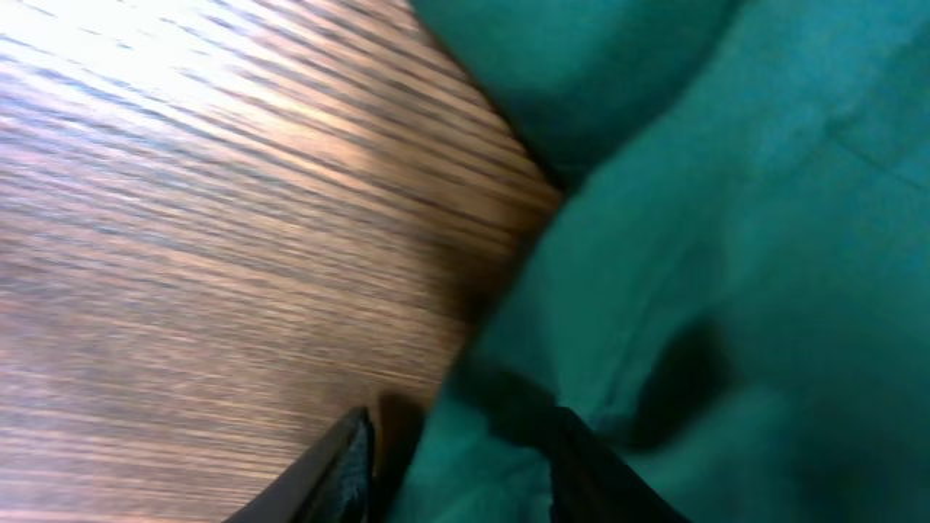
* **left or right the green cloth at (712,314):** right
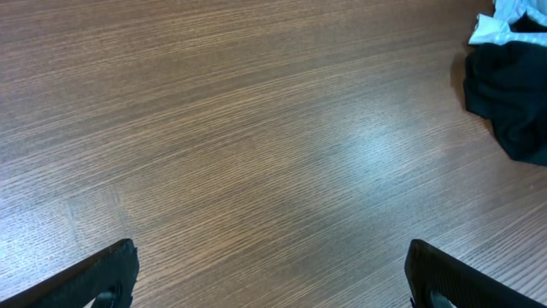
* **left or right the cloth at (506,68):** right
